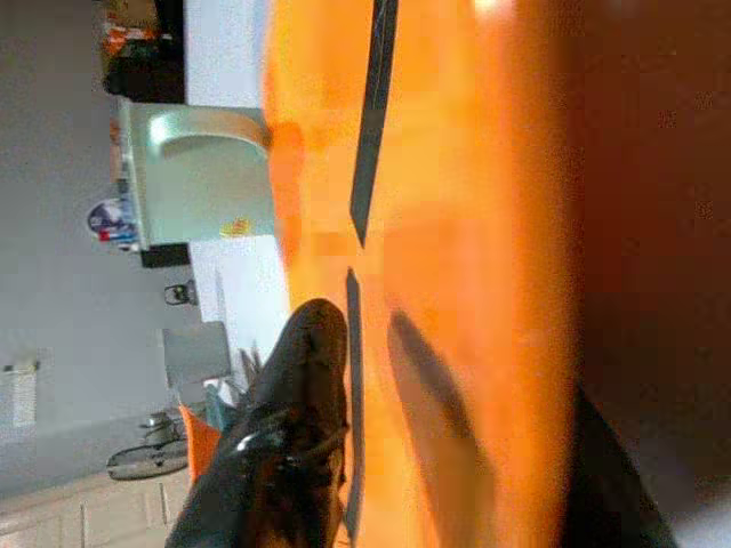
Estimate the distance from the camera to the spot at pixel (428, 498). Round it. 0.09 meters.
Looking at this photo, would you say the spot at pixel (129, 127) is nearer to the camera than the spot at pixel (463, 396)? No.
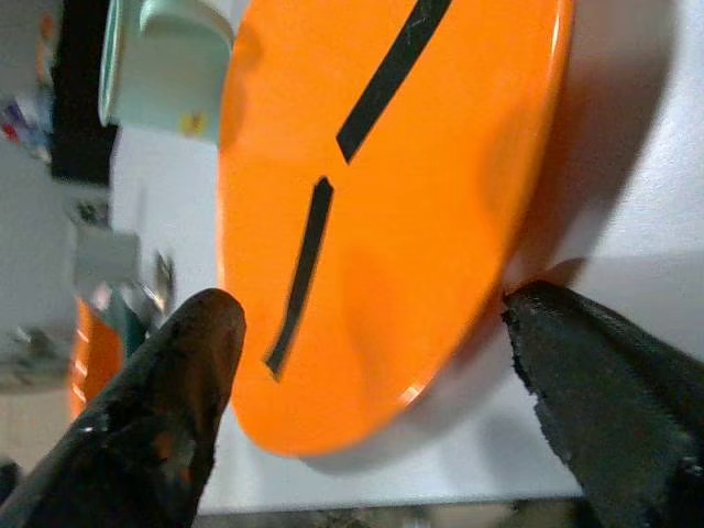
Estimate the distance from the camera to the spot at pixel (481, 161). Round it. 0.09 meters.
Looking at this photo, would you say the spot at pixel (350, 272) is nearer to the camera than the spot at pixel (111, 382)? No.
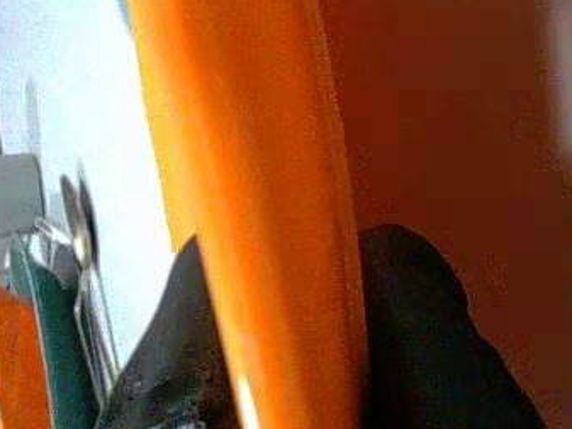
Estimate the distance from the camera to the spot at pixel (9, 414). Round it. 0.48 meters.
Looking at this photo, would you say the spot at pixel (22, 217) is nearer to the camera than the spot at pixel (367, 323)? No.
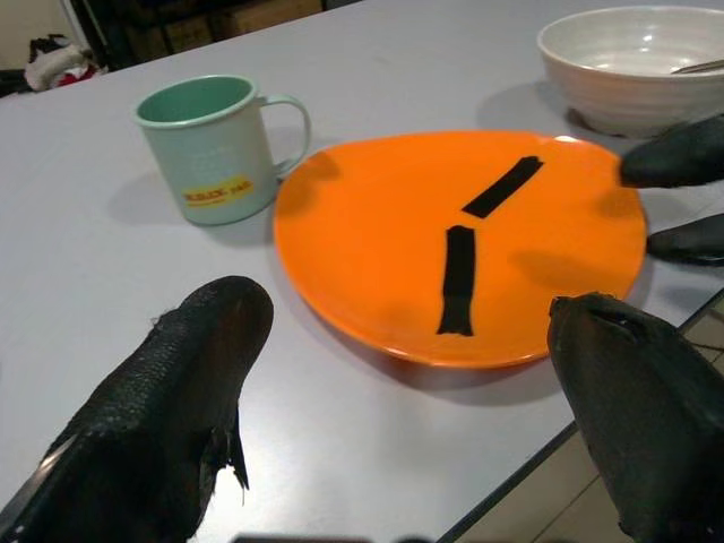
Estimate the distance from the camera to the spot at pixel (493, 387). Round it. 0.21 meters.
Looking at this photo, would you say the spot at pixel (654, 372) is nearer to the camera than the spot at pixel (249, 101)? Yes.
